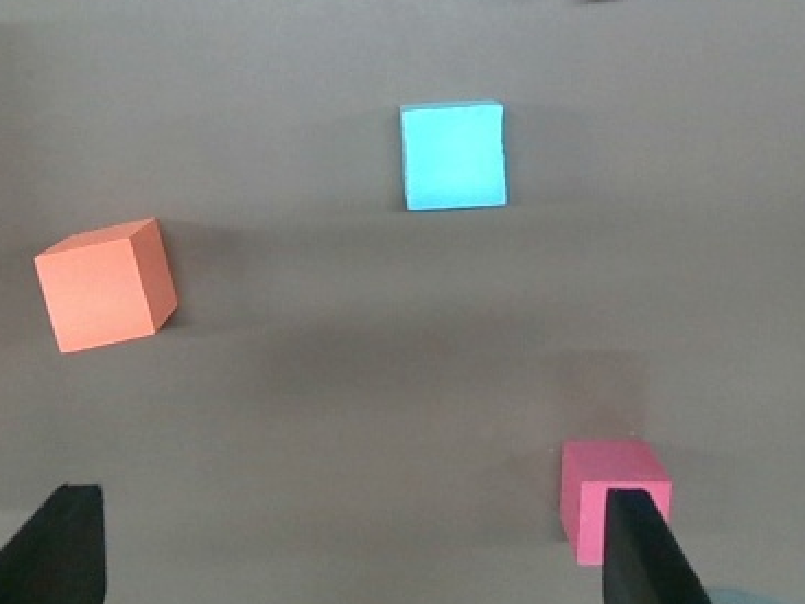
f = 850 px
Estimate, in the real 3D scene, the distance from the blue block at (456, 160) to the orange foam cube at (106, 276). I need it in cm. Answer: I'd say 21.9 cm.
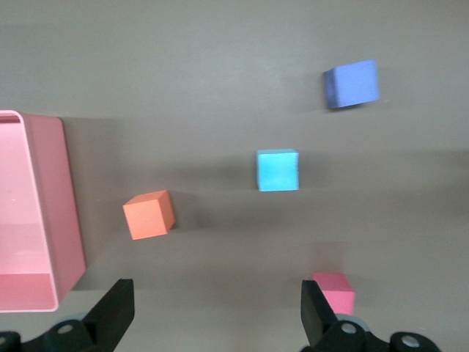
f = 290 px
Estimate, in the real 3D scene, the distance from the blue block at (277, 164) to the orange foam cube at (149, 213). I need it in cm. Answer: I'd say 22.0 cm.
